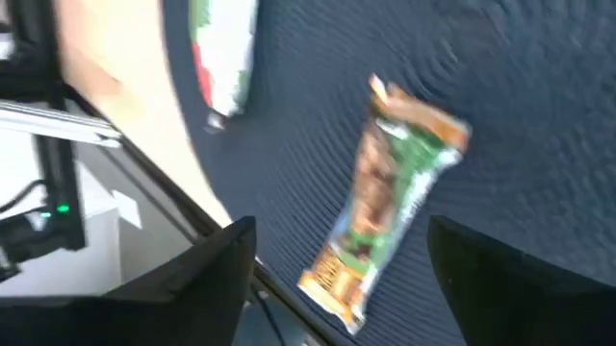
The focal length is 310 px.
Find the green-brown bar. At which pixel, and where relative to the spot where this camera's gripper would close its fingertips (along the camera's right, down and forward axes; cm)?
(385, 207), offset (2.3, -0.3, 3.3)

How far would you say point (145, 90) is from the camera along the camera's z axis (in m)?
0.247

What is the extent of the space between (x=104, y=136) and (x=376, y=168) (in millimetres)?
286

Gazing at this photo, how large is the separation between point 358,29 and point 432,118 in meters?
0.050

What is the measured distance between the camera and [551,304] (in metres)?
0.056

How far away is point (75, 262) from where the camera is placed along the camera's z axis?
2.464 m

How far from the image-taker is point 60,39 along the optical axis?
1.009ft

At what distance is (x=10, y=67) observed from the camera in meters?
0.300

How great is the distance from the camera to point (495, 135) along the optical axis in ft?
0.380

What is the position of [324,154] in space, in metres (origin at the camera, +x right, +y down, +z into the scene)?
(0.006, -0.010, 0.164)

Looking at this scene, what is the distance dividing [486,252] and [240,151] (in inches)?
6.26

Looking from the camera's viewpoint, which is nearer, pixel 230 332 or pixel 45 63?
pixel 230 332

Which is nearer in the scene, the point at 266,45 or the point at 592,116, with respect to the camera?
the point at 592,116

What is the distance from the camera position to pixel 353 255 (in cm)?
16.2

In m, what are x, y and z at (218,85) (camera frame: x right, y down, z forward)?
(-0.050, -0.047, 0.167)

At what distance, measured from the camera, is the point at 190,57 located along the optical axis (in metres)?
0.202

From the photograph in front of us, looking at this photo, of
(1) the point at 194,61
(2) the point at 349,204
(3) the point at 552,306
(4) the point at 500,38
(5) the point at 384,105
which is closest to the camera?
(3) the point at 552,306

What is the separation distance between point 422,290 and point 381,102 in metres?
0.095
